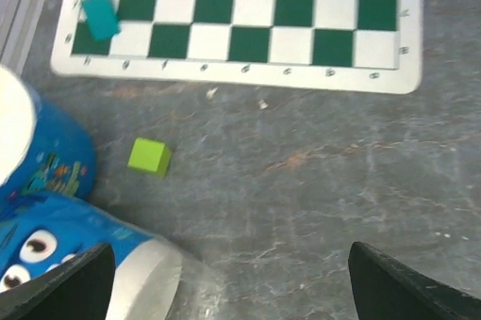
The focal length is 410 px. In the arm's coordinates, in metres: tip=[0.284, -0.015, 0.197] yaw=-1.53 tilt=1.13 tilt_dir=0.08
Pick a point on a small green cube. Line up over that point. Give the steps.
Small green cube: at (151, 154)
Going straight down, the gripper lands at: (255, 283)
Offset right in the picture ≈ -0.081 m
Offset up in the picture ≈ 0.101 m
Picture right, in the arm's axes = (cos(yaw), sin(yaw)) = (cos(-1.53), sin(-1.53)) = (0.041, -0.999)
Picture up, in the arm's axes = (-sin(yaw), cos(yaw)) = (0.999, 0.041)
Move = offset right × picture right + offset up × picture up = -0.081 × (0.041, -0.999) + 0.101 × (0.999, 0.041) = (0.098, 0.085) m
Target = tip + move = (0.284, -0.015) + (0.098, 0.085) = (0.382, 0.070) m
Length of the move = √(0.098² + 0.085²) = 0.130 m
Lined up before the move (within 0.02 m)? 0.130 ≥ 0.02, so no
